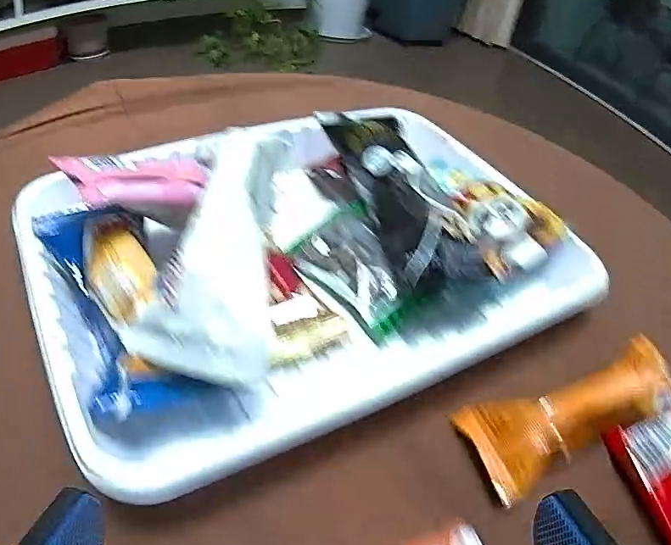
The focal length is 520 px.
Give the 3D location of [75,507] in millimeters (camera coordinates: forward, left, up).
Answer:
(87, 52, -46)

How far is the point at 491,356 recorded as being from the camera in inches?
10.40

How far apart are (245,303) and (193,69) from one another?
5.816 ft

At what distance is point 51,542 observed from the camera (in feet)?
0.245

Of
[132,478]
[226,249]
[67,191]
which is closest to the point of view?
[132,478]

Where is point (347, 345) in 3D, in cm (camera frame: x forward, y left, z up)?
(24.5, -0.6, -3.5)

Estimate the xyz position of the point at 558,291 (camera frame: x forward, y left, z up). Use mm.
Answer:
(268, -123, -8)

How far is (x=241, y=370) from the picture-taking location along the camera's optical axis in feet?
0.602

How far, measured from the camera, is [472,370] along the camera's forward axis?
255 mm

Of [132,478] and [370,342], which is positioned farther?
[370,342]

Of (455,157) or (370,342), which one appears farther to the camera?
(455,157)

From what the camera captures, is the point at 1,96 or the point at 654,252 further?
the point at 1,96

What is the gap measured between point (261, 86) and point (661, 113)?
2.607 meters

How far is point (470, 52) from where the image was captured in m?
2.388

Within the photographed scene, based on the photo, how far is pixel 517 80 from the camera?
7.268ft

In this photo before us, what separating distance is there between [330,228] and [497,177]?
114 mm

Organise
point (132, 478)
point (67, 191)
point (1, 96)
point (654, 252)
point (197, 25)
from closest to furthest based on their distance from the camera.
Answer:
point (132, 478) < point (67, 191) < point (654, 252) < point (1, 96) < point (197, 25)

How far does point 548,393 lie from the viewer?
0.823 feet

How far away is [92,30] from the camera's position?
5.499ft

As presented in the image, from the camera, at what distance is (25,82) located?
1.599 m

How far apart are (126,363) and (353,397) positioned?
89 mm

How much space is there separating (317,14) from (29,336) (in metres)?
2.202

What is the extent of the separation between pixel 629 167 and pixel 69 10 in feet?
7.014
